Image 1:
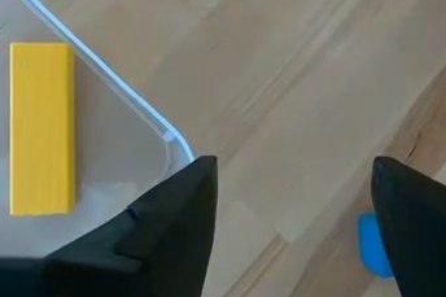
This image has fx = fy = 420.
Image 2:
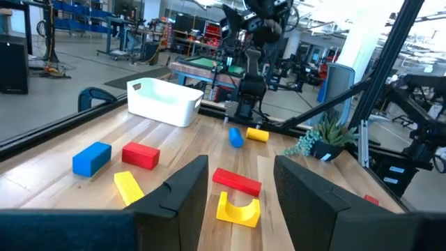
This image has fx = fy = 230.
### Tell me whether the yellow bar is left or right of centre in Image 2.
left

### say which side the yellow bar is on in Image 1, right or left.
left

